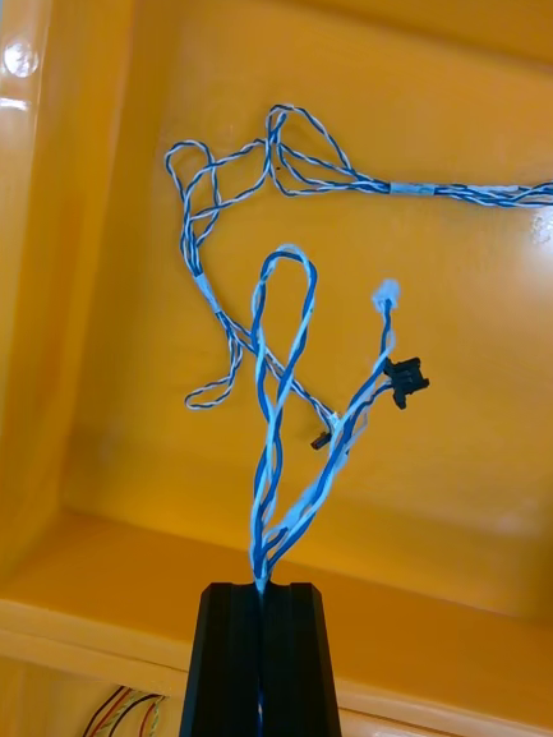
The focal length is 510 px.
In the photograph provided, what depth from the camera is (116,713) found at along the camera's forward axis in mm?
313

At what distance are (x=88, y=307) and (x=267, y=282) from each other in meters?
0.089

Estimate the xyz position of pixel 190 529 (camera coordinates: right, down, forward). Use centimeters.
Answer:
(-4.7, 8.9, 27.9)

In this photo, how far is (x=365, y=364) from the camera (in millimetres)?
250

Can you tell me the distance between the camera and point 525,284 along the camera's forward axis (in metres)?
0.237

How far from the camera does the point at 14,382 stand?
19.5 centimetres

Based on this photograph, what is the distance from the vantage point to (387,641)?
25.2 centimetres

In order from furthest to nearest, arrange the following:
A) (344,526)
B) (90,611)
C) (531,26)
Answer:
(344,526) > (90,611) > (531,26)

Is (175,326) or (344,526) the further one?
(344,526)

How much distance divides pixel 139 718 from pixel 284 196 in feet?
1.055

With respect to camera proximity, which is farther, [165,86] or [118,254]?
[118,254]

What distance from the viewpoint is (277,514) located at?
274 millimetres

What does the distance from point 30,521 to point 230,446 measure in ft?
0.345

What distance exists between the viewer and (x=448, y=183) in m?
0.226

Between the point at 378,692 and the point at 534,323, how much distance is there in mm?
183

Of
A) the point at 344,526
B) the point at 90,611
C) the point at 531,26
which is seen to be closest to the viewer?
the point at 531,26

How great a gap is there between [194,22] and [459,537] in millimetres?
283

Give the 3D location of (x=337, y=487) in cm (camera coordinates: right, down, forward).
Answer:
(3.2, 6.3, 27.0)

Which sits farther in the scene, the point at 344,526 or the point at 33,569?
the point at 344,526

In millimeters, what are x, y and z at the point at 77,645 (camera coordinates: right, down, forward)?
(-88, 123, 223)

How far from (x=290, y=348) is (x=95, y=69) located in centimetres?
14.6

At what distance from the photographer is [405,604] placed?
28.0 centimetres

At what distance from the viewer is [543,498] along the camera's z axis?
0.885 ft
